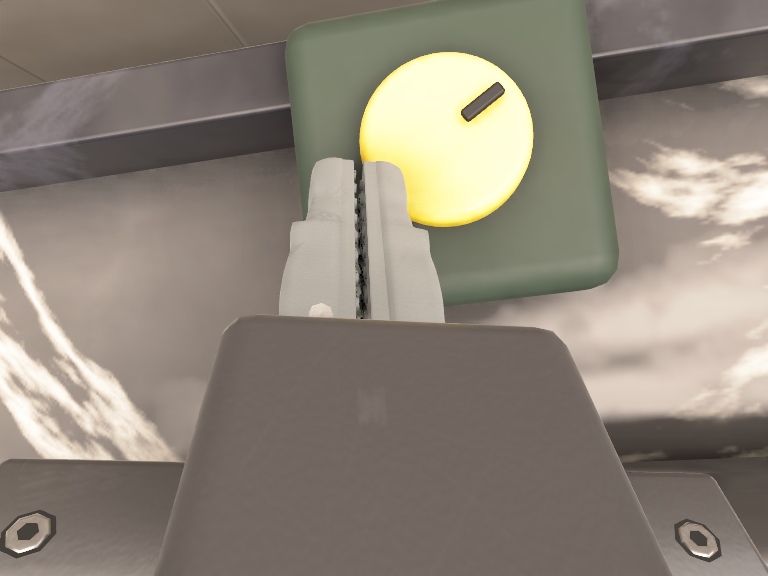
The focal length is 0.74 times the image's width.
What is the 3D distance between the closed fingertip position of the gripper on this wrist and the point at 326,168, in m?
0.01

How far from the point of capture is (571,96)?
0.18 m

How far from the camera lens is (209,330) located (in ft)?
0.82

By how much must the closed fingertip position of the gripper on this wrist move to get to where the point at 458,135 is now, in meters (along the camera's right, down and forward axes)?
(0.030, -0.016, 0.003)

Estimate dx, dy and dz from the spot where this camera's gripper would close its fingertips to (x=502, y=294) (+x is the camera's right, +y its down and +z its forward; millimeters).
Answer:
(45, 31, 15)

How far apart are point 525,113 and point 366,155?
0.05 m

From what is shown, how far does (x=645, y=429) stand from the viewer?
0.23 meters

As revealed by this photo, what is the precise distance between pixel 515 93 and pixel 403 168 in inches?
1.53

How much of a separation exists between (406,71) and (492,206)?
0.05 m

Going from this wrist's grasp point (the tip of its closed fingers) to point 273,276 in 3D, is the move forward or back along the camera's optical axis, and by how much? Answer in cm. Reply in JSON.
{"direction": "forward", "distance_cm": 8.1}

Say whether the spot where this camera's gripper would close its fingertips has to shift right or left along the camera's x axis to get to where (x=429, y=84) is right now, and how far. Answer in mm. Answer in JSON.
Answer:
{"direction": "right", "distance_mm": 21}

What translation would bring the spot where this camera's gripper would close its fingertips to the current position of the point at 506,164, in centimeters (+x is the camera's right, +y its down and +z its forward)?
(4.3, -0.7, 0.1)

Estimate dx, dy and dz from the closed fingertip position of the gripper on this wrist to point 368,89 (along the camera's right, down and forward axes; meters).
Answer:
(0.003, -0.034, 0.017)

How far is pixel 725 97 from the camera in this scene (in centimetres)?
22.8

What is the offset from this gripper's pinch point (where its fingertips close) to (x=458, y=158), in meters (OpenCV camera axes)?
(0.030, -0.009, 0.003)

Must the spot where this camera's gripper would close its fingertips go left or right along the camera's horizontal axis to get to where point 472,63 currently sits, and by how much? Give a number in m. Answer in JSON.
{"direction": "right", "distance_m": 0.034}

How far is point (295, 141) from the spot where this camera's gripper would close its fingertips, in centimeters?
3.8

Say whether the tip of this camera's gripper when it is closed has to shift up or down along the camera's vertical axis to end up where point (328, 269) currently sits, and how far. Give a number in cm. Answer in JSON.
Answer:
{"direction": "down", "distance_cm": 2.5}

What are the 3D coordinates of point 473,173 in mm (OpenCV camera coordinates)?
(26, -33, 168)

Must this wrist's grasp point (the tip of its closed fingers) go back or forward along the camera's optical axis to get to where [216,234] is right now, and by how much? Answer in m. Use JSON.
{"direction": "forward", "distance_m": 0.084}
